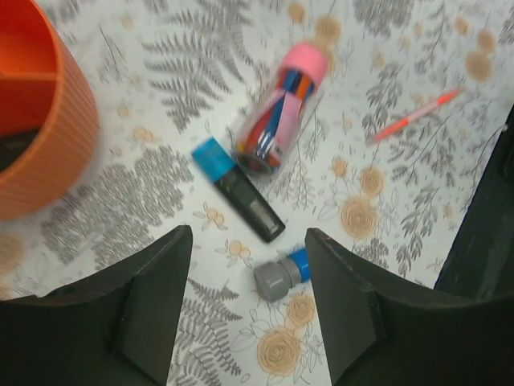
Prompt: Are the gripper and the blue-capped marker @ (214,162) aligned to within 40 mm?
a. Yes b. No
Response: b

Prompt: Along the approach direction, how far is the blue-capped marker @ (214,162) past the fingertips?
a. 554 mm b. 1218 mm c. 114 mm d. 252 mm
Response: c

